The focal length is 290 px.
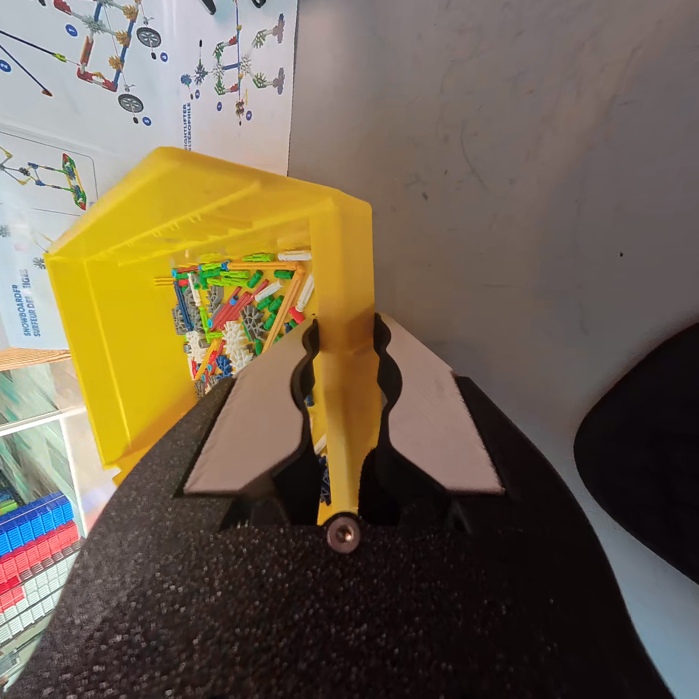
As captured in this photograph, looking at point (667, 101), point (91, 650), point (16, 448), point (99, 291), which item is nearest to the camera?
point (91, 650)

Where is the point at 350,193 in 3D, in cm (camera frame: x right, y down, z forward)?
(0.1, -11.1, 20.9)

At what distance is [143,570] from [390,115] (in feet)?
0.778

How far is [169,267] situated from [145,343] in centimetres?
8.5

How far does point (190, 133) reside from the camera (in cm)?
27.9

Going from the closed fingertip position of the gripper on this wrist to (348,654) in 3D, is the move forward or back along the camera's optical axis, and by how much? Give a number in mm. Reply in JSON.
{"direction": "back", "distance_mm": 113}

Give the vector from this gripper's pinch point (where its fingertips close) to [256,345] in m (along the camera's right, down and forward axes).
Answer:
(-0.077, 0.011, 0.089)

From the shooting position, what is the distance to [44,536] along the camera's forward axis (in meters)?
3.467

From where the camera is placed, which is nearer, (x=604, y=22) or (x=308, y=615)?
(x=308, y=615)

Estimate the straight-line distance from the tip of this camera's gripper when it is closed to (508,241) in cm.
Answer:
10.2

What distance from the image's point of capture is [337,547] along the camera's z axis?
5.1 centimetres

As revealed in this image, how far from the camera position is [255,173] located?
10.6 centimetres

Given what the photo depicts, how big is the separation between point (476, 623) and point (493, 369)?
0.160 meters

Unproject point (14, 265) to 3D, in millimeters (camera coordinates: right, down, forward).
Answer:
(-288, -72, 252)

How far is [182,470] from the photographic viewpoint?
0.067m

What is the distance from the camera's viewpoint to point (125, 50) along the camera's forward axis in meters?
0.269

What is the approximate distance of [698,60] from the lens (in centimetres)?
11.9

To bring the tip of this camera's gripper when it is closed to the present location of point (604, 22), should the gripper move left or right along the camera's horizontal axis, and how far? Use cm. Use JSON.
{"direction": "right", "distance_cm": 11.3}

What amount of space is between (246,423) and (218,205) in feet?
0.326

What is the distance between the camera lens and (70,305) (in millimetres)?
259

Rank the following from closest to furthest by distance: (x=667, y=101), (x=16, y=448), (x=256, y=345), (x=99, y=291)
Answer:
1. (x=667, y=101)
2. (x=256, y=345)
3. (x=99, y=291)
4. (x=16, y=448)

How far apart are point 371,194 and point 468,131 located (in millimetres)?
65

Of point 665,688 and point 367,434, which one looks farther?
point 367,434

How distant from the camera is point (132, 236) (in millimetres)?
185

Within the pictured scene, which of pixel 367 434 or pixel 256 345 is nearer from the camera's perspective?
pixel 367 434

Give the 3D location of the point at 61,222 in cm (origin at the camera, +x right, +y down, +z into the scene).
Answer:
(-26.1, -11.5, 26.6)

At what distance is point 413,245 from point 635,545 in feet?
0.707
